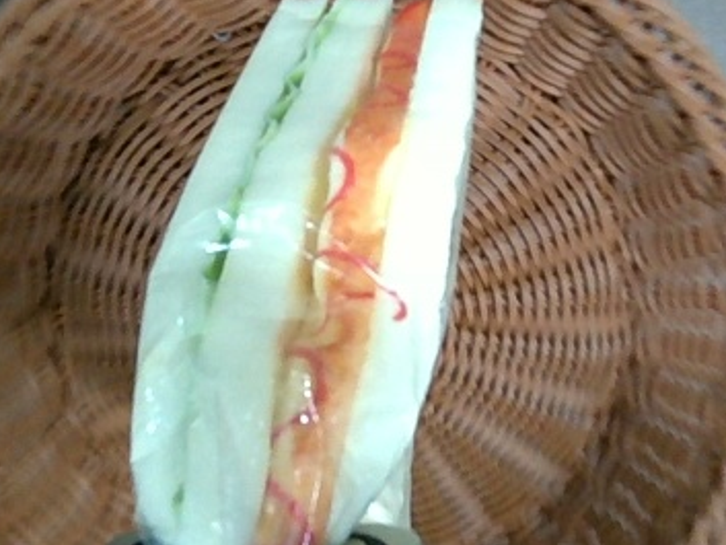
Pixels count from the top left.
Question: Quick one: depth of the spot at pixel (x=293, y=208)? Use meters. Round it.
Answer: 0.14

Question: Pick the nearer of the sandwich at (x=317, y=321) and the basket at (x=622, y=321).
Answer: sandwich

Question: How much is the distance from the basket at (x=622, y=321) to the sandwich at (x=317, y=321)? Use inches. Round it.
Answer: 8

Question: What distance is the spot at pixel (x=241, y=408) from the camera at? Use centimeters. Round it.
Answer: 12

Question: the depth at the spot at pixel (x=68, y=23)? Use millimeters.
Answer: 239

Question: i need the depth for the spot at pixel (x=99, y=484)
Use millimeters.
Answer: 309

